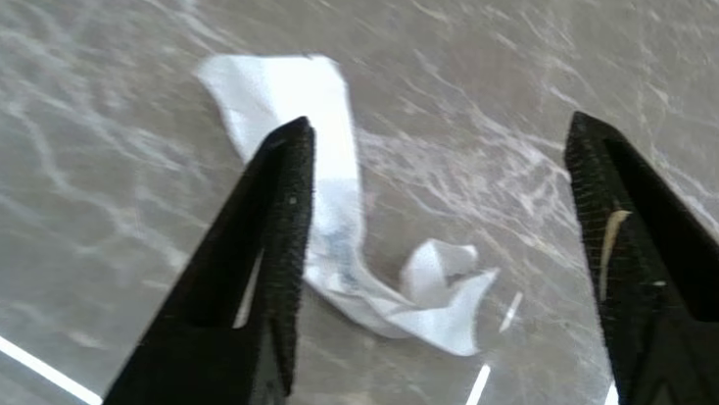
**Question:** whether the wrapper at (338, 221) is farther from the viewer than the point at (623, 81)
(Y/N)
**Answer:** N

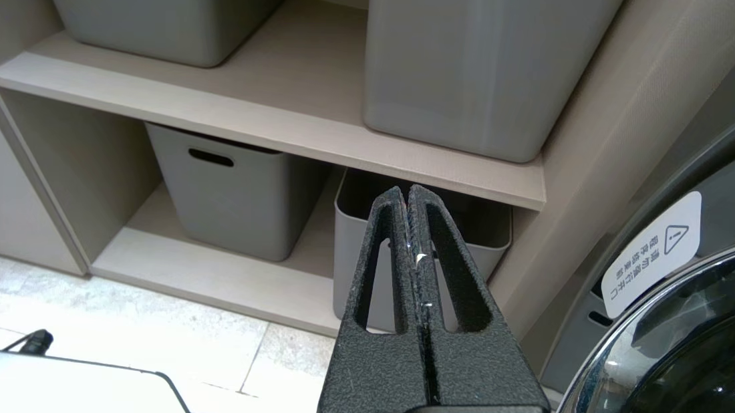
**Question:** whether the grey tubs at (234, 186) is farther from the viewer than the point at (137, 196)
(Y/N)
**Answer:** N

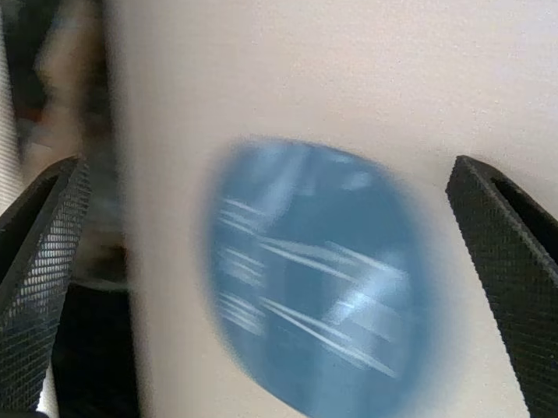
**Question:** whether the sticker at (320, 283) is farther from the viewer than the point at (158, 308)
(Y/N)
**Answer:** N

